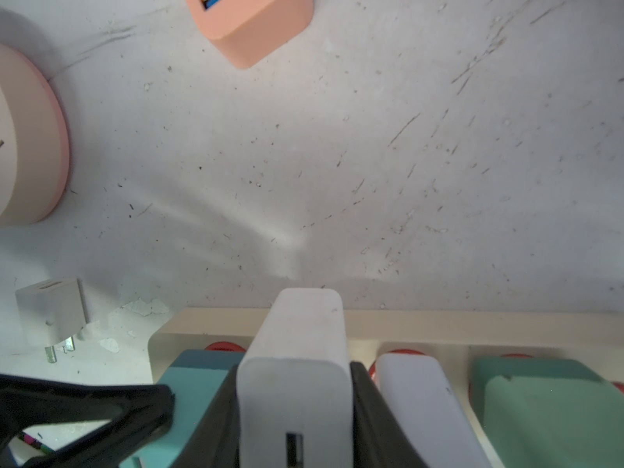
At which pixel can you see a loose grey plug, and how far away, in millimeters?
(53, 310), 156 millimeters

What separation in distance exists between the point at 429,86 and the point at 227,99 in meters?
0.097

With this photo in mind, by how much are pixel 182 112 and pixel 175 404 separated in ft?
0.431

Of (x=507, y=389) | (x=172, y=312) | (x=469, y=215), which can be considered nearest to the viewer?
(x=507, y=389)

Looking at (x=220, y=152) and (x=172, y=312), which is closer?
(x=220, y=152)

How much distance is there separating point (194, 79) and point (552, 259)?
193mm

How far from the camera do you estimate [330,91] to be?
0.410 ft

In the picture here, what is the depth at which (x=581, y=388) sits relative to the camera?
0.107 metres

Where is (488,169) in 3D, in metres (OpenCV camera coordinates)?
(0.081, -0.028, 0.126)

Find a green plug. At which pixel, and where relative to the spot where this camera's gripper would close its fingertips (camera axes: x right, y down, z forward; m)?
(557, 408), offset (0.092, 0.008, 0.003)

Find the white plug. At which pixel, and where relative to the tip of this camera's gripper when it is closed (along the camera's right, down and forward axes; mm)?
(296, 348), offset (1, -18, -20)

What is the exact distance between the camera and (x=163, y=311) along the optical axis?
0.533 feet

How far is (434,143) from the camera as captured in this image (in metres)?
0.126

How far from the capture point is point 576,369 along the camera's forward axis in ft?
0.377

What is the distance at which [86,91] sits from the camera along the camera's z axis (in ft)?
0.453

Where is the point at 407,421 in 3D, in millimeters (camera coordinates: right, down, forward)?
(32, 59, 92)

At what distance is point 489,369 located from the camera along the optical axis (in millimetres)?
119

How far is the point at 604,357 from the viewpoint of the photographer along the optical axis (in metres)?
0.117

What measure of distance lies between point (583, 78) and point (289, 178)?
13.0 cm

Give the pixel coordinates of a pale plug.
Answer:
(415, 389)

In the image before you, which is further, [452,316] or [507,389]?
[452,316]
